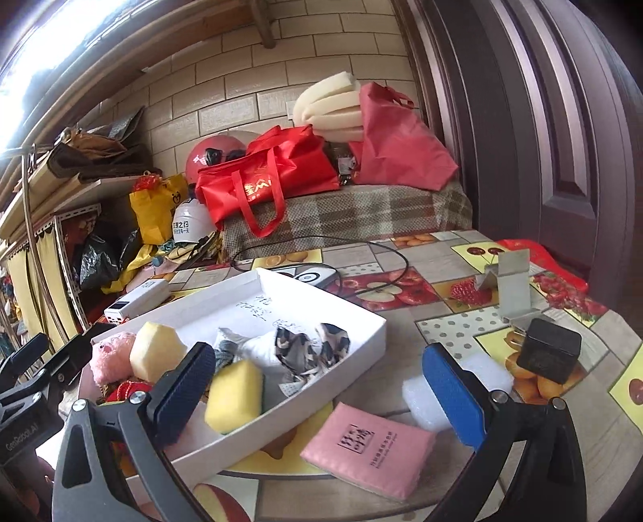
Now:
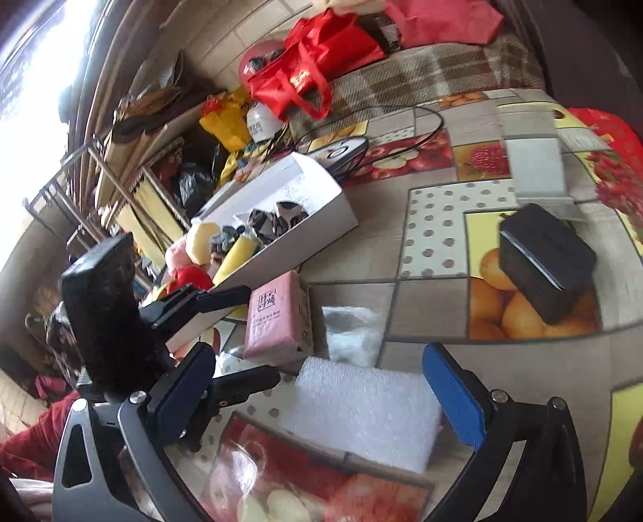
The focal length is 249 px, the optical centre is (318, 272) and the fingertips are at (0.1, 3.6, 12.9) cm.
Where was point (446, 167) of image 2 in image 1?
[435, 301]
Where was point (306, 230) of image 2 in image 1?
[357, 359]
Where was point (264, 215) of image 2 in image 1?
[295, 337]
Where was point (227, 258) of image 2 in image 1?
[230, 387]
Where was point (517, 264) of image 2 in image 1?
[544, 354]
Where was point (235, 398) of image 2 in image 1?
out of view
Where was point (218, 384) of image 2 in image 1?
out of view
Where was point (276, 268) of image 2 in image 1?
[312, 403]
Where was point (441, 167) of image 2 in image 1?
[431, 301]
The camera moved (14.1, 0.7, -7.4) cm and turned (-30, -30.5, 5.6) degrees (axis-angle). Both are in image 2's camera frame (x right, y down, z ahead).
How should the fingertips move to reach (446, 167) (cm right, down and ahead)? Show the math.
Match in image 1: (435, 301)
Lens distortion: large, but it mostly cancels out here
With the camera's turn undone = (435, 301) rotated by (30, 30.5, -5.6) degrees = (722, 100)
Parallax in x = 722 − 446 = 276 px
Pixels from centre = 722 − 318 = 404 px
Depth = (focal length × move right − pixels from centre × move ahead) ÷ parallax = (249 × 14.1 − 404 × (-7.4)) ÷ 276 = (3510.9 − (-2989.6)) ÷ 276 = 6500.5 ÷ 276 = 23.6 cm
Right of the camera ≈ 14.4 cm
Down from the camera ≈ -11.9 cm
From the fingertips = (right, down, depth) − fingertips = (14.4, -11.9, 23.6) − (0.1, 3.6, 12.9) = (14.3, -15.5, 10.7) cm
Between the fingers? no
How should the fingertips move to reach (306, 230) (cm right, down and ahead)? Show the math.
Match in image 1: (357, 359)
Lens distortion: small
With the camera's turn undone = (357, 359) rotated by (30, 30.5, -5.6) degrees = (524, 213)
Parallax in x = 524 − 306 = 218 px
Pixels from centre = 524 − 318 = 206 px
Depth = (focal length × move right − pixels from centre × move ahead) ÷ parallax = (249 × 14.1 − 206 × (-7.4)) ÷ 218 = (3510.9 − (-1524.4)) ÷ 218 = 5035.3 ÷ 218 = 23.1 cm
Right of the camera = (x − centre x) × depth ÷ focal length = (306 − 318) × 23.1 ÷ 249 = -1.1 cm
Down from the camera = (y − centre y) × depth ÷ focal length = (230 − 272) × 23.1 ÷ 249 = -3.9 cm
From the fingertips = (right, down, depth) − fingertips = (-1.1, -3.9, 23.1) − (0.1, 3.6, 12.9) = (-1.2, -7.5, 10.2) cm
Between the fingers? no
